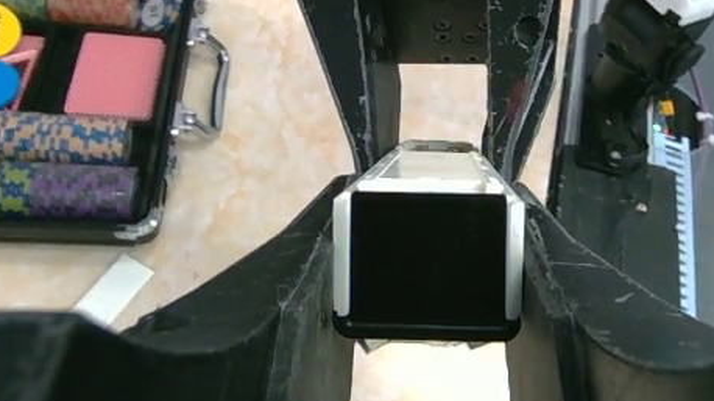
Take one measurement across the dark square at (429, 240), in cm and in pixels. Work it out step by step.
True size ~ 2.9 cm
Opposite edges: (335, 239), (525, 243)
Size in pixels = sqrt((525 - 335)**2 + (243 - 239)**2) = 190 px
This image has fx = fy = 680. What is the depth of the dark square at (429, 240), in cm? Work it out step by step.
Distance = focal length * true size / size in pixels = 680 * 2.9 / 190 = 10.4 cm
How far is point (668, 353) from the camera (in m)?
0.06
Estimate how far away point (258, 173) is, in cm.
55.9
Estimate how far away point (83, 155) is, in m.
0.49
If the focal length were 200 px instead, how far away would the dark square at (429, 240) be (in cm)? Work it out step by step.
Distance = focal length * true size / size in pixels = 200 * 2.9 / 190 = 3.1 cm
